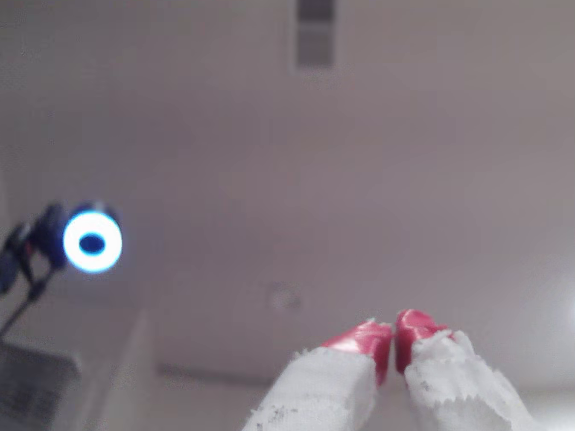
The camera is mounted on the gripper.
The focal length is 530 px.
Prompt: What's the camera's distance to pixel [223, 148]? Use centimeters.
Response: 107.2 cm

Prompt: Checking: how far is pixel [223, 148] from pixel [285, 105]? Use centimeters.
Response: 16.4 cm

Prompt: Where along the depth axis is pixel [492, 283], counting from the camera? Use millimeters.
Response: 1119 mm

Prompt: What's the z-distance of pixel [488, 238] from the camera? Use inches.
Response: 42.0 in

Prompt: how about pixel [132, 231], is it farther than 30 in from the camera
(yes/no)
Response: Yes

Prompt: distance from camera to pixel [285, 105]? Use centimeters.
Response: 100.4 cm

